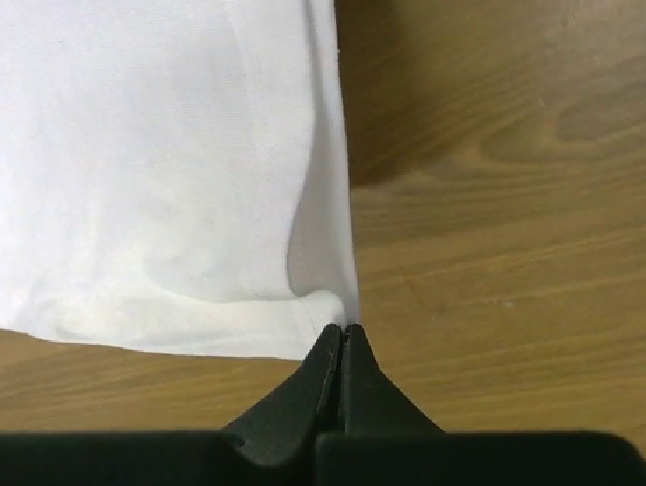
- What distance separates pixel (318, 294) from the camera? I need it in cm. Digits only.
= 20.8
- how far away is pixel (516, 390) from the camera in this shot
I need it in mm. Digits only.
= 239
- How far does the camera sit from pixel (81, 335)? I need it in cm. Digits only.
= 26.8
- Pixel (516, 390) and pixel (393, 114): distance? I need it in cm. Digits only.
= 14.1
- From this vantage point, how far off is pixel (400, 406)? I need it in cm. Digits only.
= 8.8
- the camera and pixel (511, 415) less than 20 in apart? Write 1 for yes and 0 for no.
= 1
